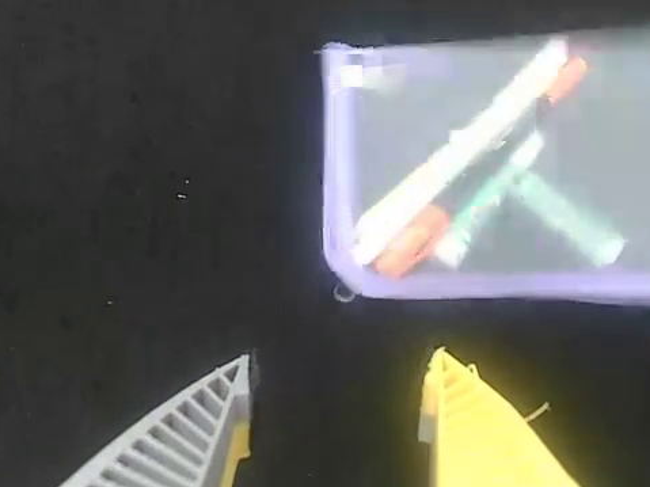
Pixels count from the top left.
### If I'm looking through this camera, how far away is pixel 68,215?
279 mm.

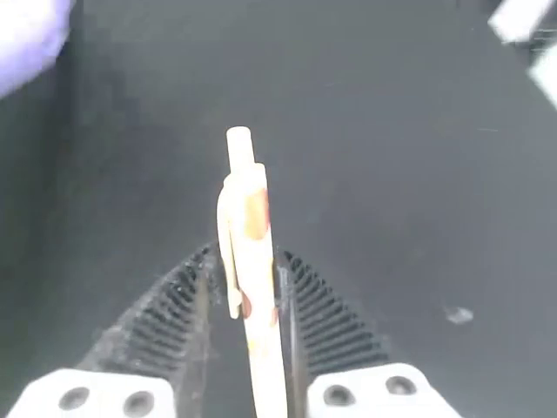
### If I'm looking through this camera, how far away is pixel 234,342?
253 mm.

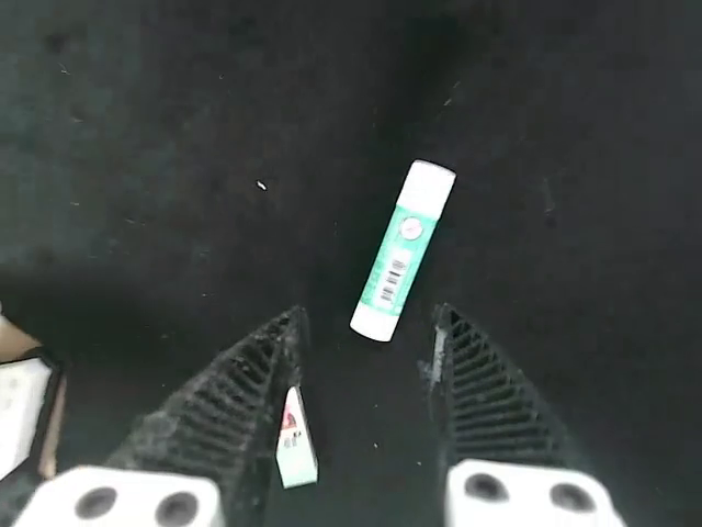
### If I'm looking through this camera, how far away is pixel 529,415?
94 mm.

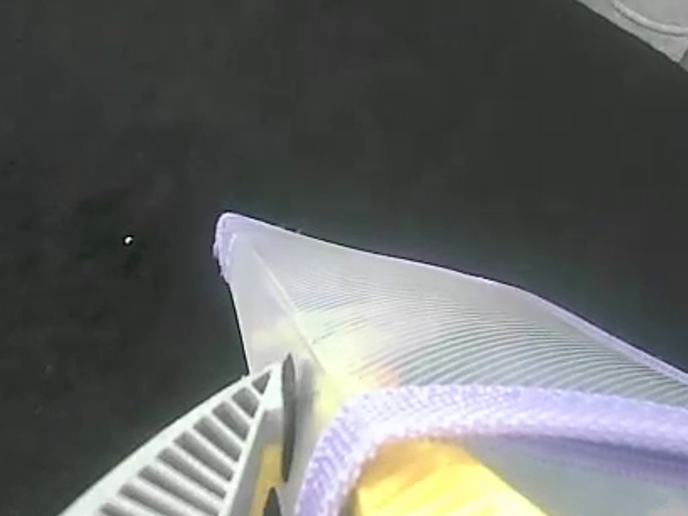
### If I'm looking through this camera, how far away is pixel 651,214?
366 mm.

